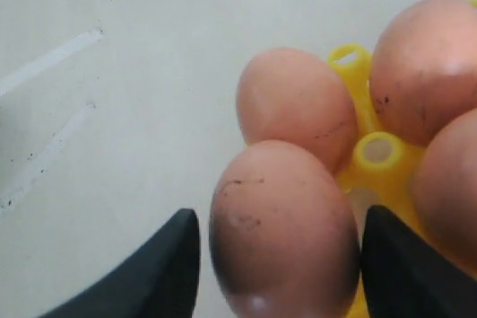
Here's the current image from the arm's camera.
Q1. Would you say the brown egg @ [284, 256] is less than 0.03 meters from the gripper's fingertips? (Y/N)
A1. Y.

